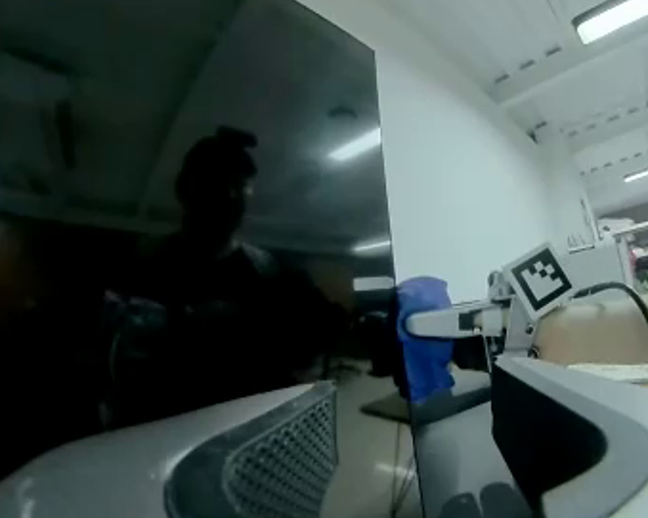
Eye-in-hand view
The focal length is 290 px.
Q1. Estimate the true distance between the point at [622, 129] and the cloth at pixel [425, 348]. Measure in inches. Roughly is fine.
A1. 141 in.

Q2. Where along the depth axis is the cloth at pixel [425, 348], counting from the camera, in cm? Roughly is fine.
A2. 30 cm.

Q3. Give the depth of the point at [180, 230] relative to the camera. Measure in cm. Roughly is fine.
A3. 23 cm.

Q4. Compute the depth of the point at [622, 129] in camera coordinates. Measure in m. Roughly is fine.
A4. 1.76 m.

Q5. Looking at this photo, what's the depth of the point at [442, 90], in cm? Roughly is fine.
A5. 133 cm.

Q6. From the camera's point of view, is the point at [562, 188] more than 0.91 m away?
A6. Yes.

